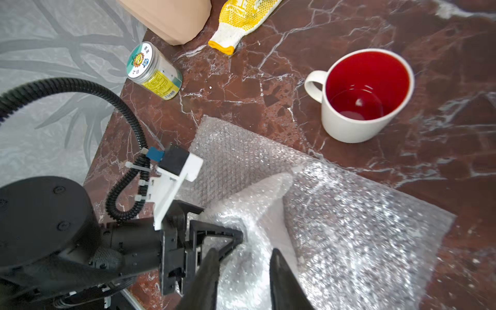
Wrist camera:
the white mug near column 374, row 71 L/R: Right
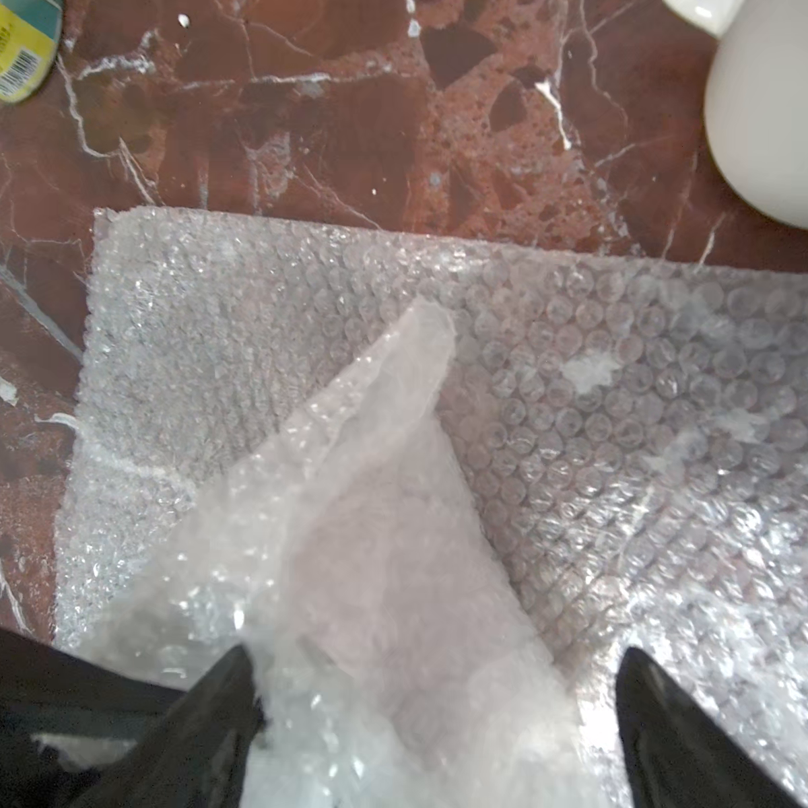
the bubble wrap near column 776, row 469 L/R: Right
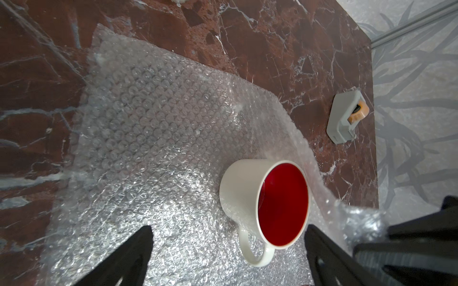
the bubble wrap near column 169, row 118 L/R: Left
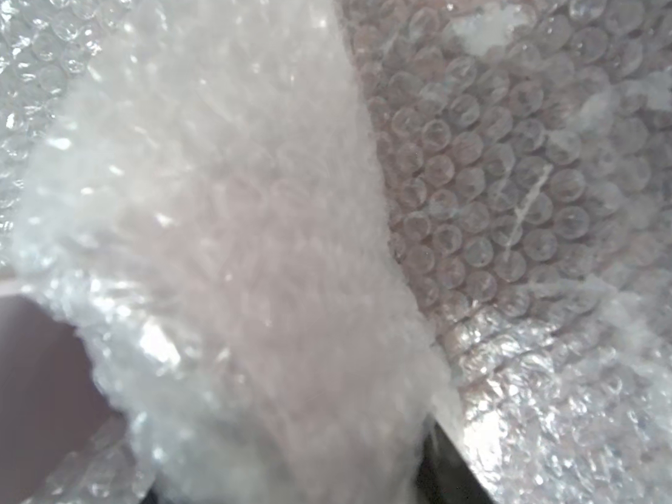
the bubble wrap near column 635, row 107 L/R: Right
